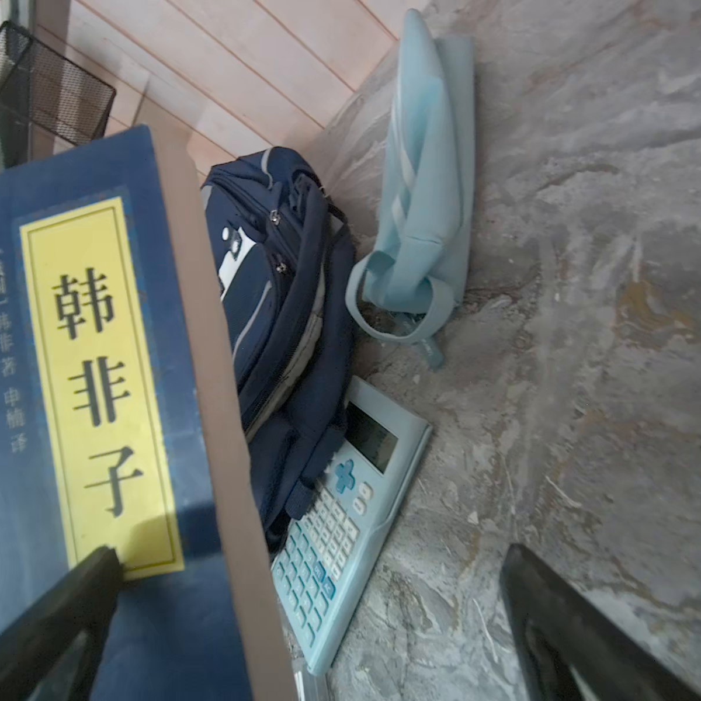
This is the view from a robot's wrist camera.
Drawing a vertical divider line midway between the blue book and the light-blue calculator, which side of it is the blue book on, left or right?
Left.
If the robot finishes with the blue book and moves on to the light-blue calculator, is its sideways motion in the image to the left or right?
Right.
